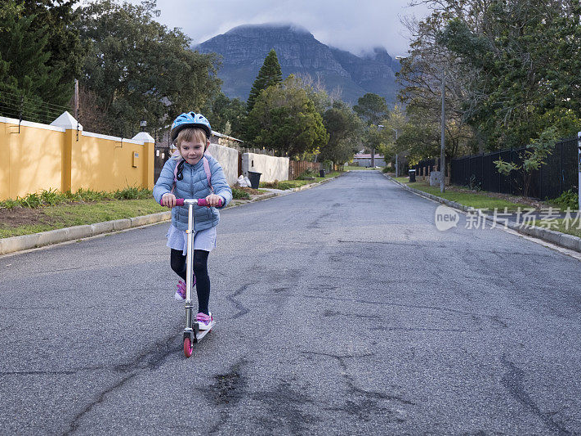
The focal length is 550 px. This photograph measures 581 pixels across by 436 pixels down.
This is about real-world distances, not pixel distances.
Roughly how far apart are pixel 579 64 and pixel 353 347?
1614cm

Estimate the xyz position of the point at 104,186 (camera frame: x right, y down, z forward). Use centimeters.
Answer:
(-578, -96, 1713)

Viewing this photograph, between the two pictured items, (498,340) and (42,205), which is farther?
(42,205)

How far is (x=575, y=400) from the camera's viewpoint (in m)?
3.13

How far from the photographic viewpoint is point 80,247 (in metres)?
9.20

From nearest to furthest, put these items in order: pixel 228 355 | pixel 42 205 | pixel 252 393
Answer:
pixel 252 393
pixel 228 355
pixel 42 205

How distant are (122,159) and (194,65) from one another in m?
20.8

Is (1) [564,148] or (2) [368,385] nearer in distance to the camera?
(2) [368,385]

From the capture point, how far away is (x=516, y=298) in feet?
18.7

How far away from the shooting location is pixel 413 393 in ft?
10.5

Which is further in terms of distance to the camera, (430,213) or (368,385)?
(430,213)

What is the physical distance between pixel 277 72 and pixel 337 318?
202ft

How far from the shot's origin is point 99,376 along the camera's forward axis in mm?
3392

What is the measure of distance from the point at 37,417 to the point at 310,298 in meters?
3.04

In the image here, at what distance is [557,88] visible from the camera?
57.9 ft

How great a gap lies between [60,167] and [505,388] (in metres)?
14.0

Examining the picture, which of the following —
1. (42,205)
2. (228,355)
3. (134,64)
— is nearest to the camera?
(228,355)

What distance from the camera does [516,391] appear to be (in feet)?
10.7

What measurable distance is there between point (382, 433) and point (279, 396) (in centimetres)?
66

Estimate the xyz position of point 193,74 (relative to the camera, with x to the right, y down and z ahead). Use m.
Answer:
(-6.53, -9.60, 37.08)

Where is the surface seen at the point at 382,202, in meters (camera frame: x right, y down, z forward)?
(3.47, -0.59, 20.96)

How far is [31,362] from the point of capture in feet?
11.9

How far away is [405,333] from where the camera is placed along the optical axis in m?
4.39
